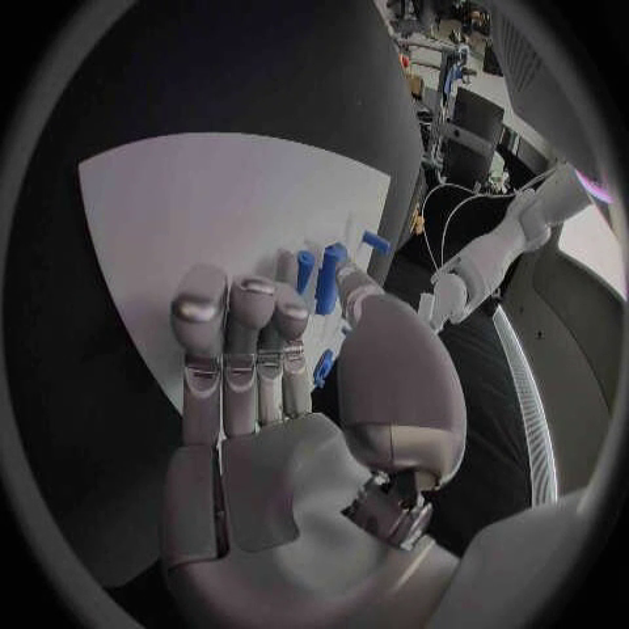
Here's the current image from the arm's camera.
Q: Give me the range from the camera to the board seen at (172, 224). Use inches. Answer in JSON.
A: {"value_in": 2.7}
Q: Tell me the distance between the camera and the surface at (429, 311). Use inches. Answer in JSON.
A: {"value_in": 12.6}
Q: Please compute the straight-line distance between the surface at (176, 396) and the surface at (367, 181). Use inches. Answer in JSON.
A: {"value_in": 11.6}
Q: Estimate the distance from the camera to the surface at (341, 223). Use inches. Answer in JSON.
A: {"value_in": 8.0}
